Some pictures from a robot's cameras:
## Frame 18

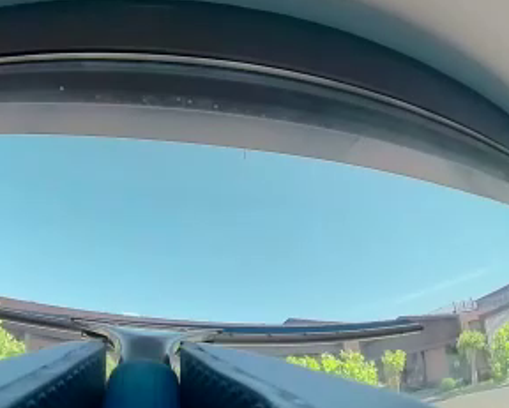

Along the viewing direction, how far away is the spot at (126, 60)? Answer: 13.6 inches.
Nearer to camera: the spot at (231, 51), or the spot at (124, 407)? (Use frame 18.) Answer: The spot at (124, 407).
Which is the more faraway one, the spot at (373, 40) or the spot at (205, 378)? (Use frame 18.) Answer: The spot at (373, 40).
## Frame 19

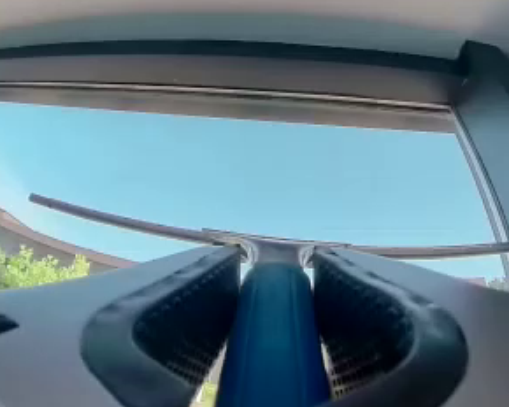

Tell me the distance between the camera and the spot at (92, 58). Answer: 17.0 inches.
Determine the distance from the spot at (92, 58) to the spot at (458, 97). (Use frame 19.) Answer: 28.1 inches.
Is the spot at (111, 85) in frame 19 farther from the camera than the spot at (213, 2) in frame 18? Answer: Yes.
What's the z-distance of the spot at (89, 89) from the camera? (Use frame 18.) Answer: 15.3 inches.
